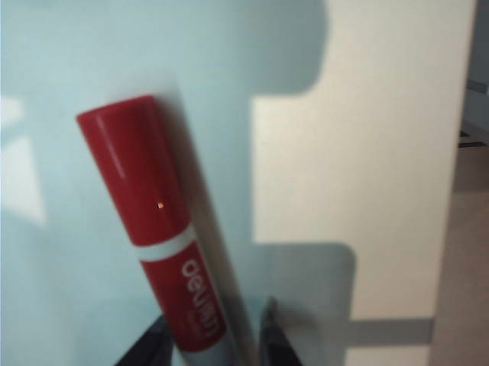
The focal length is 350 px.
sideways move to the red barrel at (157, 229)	Left 0.011 m
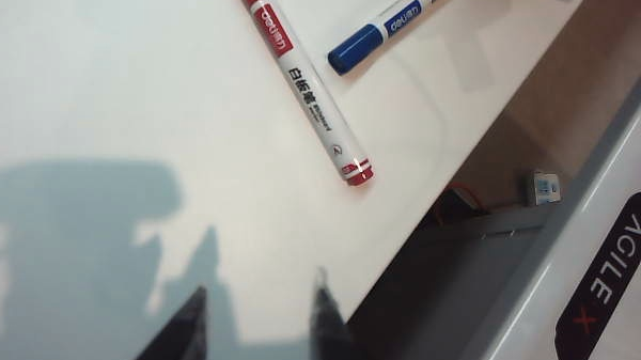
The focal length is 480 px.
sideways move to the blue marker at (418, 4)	Right 0.072 m
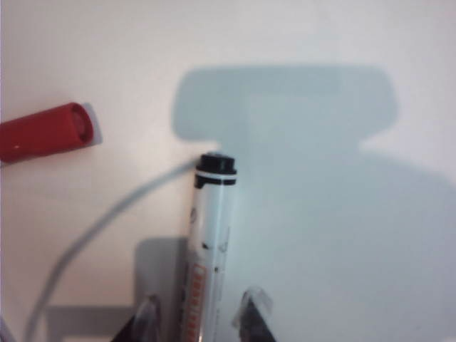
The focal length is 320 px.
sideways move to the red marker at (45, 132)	Left 0.056 m
